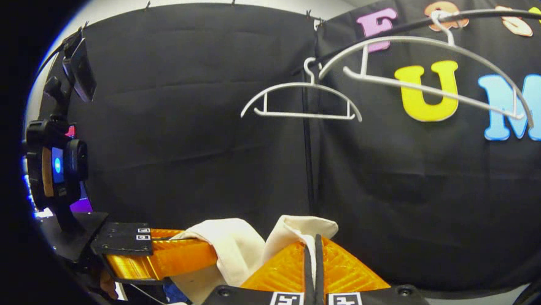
Of the two, pixel (362,249) and pixel (466,241), the one nearest the camera is pixel (466,241).
Pixel (246,119) lies at roughly 0.986 m from the camera.
The extra depth of pixel (396,217) over pixel (434,109) is 0.136 m.
Checking pixel (452,194) against pixel (356,213), the one with less depth is pixel (452,194).
Measured point to point, pixel (396,217) and pixel (362,249) are 0.309 m apart.
